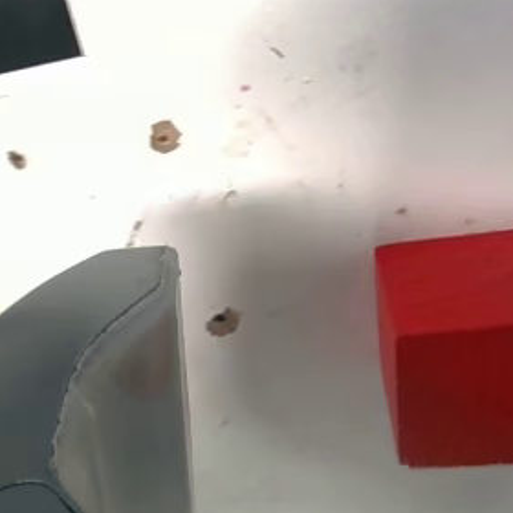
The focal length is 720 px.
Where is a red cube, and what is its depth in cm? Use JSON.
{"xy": [486, 347], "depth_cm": 14.3}
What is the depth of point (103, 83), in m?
0.166
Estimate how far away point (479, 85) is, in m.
0.155
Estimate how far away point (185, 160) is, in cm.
17.4
